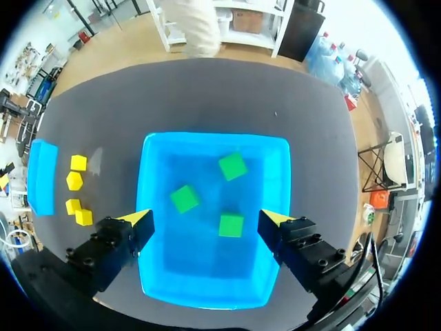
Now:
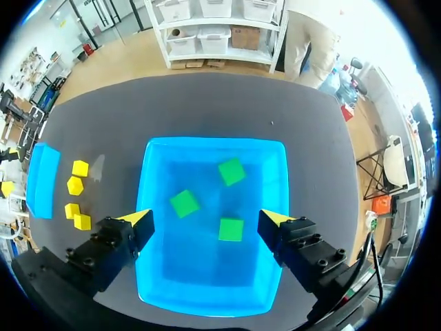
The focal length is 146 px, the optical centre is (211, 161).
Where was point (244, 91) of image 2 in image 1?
[247, 79]
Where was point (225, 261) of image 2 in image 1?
[225, 255]
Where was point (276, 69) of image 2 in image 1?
[279, 53]
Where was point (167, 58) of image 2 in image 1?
[165, 41]
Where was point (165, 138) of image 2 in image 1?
[163, 135]
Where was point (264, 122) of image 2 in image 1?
[267, 113]
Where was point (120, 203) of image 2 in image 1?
[121, 197]
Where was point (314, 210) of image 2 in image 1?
[314, 206]
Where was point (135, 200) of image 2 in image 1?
[135, 195]
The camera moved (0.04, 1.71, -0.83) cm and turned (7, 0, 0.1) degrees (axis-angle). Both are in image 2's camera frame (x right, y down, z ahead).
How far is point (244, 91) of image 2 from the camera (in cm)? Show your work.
In image 1: (247, 79)
Lens distortion: too large to triangulate
Depth by eye: about 27.1 cm
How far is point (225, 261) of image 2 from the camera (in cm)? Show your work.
In image 1: (225, 255)
Lens distortion: too large to triangulate
Depth by eye: about 18.5 cm
